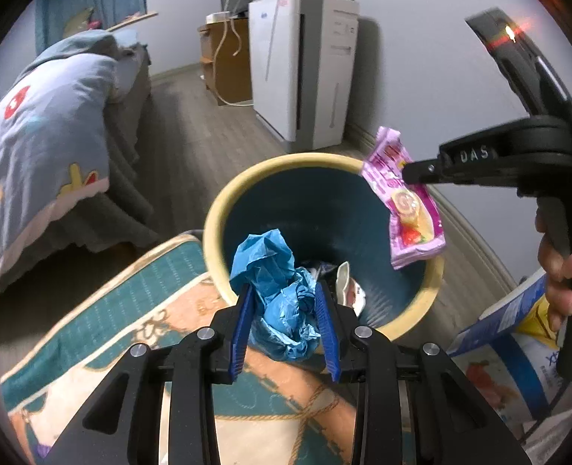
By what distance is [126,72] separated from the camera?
18.00 inches

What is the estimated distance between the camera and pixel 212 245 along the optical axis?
21.2cm

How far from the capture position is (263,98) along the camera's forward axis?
0.795 metres

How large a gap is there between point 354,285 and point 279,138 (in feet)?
2.039

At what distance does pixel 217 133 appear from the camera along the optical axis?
2.920 ft

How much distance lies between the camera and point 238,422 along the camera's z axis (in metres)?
0.140

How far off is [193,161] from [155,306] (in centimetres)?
68.1

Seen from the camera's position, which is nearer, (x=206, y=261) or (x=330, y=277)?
(x=206, y=261)

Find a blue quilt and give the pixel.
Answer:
(43,135)

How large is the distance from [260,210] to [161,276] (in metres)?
0.160

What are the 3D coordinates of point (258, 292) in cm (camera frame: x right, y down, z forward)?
(-1.4, 3.1, 11.6)

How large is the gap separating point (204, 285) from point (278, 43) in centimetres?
69.7

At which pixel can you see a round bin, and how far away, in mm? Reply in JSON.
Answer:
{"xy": [226, 199], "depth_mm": 253}

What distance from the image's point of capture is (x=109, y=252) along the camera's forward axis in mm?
505

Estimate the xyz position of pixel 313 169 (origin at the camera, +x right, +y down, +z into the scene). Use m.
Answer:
(0.039, -0.089, 0.316)

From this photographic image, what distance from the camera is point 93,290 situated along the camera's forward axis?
1.425 feet

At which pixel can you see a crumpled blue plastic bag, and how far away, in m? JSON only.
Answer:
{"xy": [278, 281], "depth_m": 0.122}

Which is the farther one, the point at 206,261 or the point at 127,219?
the point at 127,219

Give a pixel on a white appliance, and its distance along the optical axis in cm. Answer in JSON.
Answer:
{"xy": [304, 68], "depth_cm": 54.3}

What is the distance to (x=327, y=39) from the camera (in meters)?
0.486

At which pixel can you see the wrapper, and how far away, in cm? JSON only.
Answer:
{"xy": [409, 202], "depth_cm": 16.8}

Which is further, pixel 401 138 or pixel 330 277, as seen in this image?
pixel 401 138
